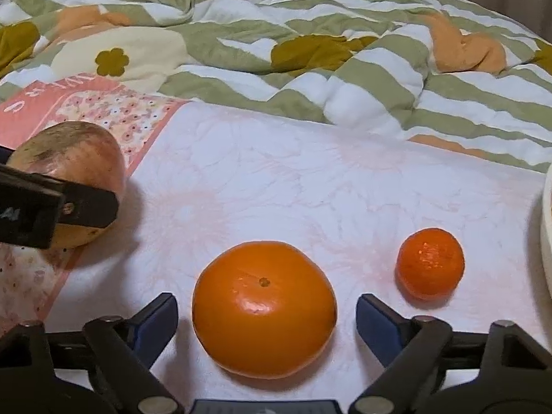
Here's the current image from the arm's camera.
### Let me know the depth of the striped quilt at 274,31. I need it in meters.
0.679

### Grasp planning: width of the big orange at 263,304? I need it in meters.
0.057

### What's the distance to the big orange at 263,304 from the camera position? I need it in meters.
0.134

